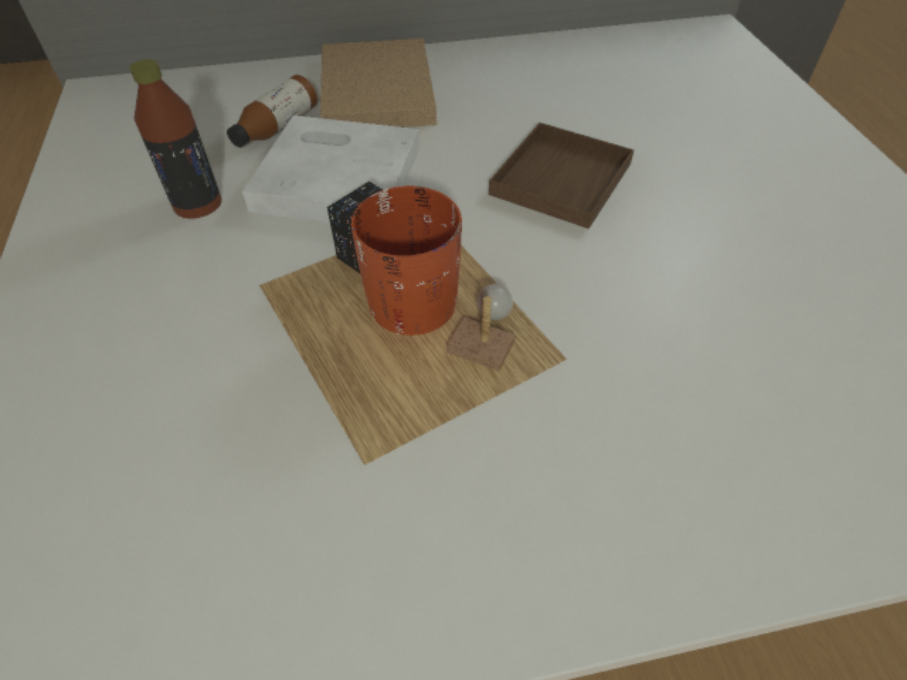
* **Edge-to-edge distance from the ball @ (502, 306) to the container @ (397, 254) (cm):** 2.3 cm
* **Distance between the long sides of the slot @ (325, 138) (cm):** 2.9 cm
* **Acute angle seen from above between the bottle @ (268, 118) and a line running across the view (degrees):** 58°
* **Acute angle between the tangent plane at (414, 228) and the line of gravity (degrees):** 2°
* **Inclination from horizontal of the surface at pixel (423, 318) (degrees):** 86°
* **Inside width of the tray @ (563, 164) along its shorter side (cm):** 13.8 cm
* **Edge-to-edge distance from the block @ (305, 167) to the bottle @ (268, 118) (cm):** 1.2 cm
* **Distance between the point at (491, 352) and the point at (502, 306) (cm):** 5.3 cm
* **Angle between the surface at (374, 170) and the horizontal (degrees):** 5°
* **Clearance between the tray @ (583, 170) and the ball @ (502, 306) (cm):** 17.1 cm
